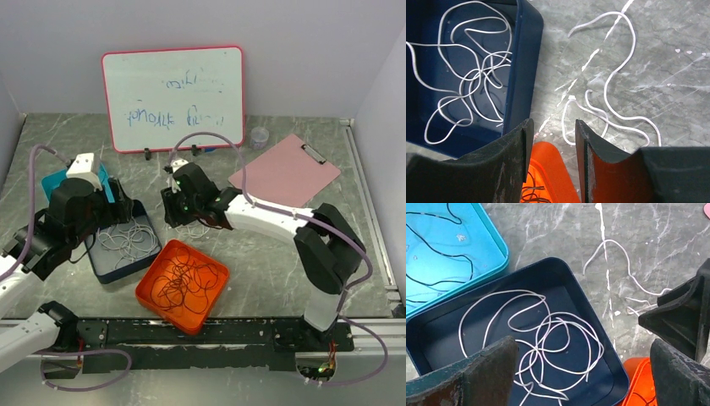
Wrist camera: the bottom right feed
### Give the horizontal offset in the image from the fingertips to the deep navy-blue rectangular plastic tray seen at column 419, row 335.
18.7 cm to the left

### how far forward must the claw go to be level with the deep navy-blue rectangular plastic tray seen at column 419, row 335
8.6 cm

